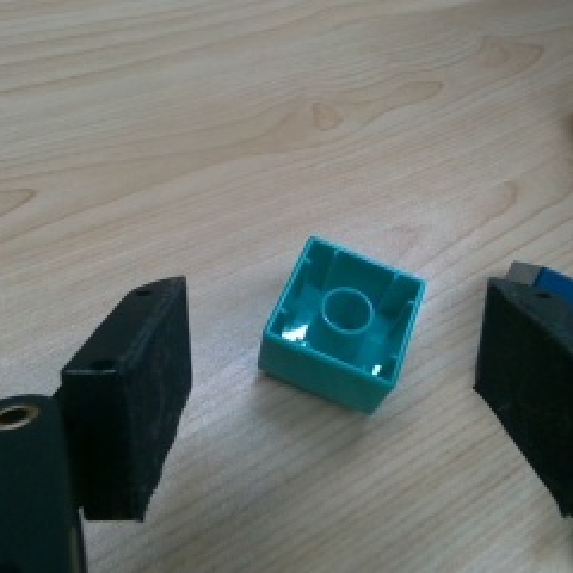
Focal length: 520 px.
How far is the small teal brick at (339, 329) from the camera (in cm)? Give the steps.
Actual size ≈ 3.5 cm
Edge pixels: (315, 391), (368, 261)
Size in the image = sqrt((368 - 315)^2 + (391 - 261)^2) = 140 px
Distance from the camera = focal length * actual size / size in the image = 520 * 3.5 / 140 = 13.0 cm
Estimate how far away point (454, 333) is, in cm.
15.1
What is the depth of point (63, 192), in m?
0.160
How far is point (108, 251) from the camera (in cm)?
15.0
